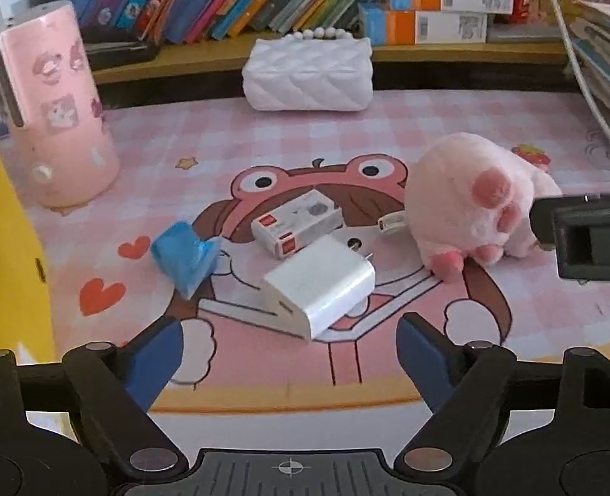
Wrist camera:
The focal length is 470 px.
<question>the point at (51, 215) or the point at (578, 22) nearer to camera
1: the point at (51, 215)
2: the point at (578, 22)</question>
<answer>1</answer>
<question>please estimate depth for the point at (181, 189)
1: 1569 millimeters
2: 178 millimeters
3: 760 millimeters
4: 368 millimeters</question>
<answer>4</answer>
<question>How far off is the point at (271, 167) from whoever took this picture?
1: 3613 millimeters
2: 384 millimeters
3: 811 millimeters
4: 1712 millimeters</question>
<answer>2</answer>
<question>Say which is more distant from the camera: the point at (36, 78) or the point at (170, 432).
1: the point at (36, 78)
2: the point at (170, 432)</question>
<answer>1</answer>
